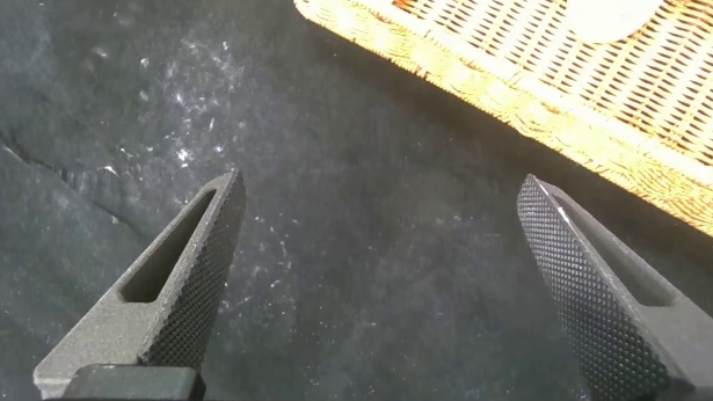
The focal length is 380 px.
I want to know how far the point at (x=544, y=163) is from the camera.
~266 mm

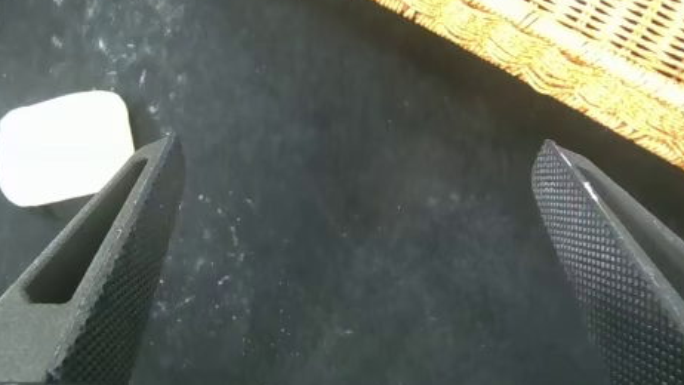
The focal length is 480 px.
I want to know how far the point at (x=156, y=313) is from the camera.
~293 mm

